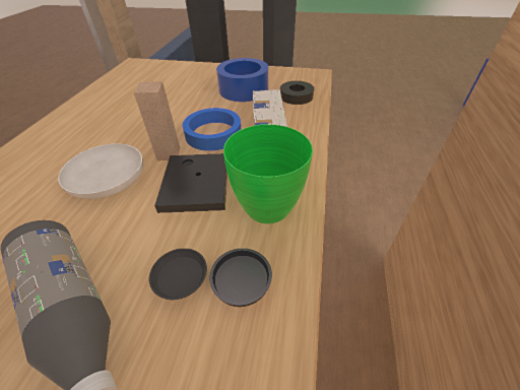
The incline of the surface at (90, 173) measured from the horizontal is 0 degrees.
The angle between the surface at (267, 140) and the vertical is 4 degrees.
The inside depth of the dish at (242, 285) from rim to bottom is 0.3 inches.
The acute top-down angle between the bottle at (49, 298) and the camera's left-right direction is 49 degrees.
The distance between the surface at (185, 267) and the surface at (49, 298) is 4.7 inches.
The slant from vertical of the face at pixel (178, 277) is 90 degrees.
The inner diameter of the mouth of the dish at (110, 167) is 4.3 inches.
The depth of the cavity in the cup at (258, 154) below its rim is 3.6 inches.
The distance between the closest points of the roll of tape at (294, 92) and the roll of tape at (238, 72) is 1.1 inches.
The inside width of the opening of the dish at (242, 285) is 2.3 inches.
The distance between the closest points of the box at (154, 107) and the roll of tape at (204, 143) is 0.6 inches.
